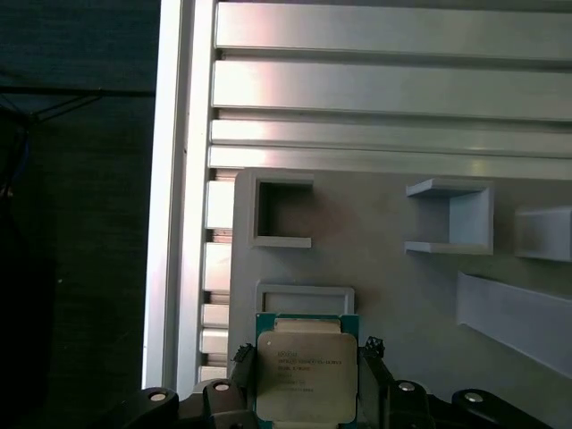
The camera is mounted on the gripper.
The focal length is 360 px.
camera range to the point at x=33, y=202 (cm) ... 108.5
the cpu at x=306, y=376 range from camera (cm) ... 15.0
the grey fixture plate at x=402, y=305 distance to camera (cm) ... 21.9
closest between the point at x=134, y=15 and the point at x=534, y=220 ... point at x=534, y=220
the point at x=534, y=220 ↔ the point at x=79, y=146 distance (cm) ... 120.1
